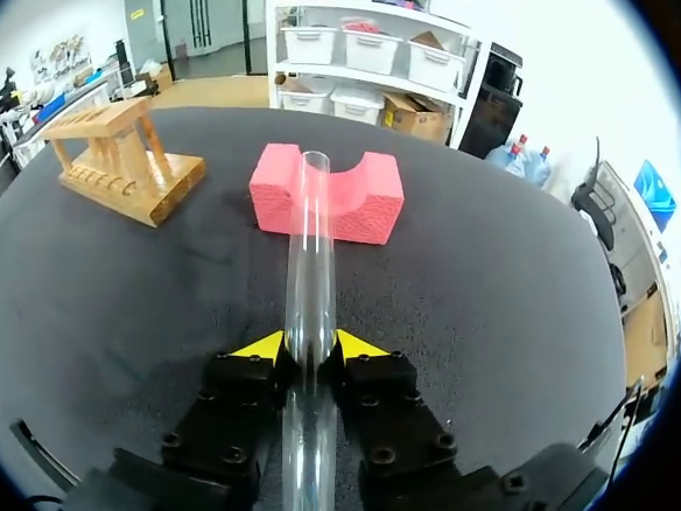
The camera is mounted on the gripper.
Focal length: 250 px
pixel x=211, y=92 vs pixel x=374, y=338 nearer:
pixel x=374, y=338
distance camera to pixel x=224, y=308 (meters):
0.117
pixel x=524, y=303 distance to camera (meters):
0.141
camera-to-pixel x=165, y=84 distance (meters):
2.355
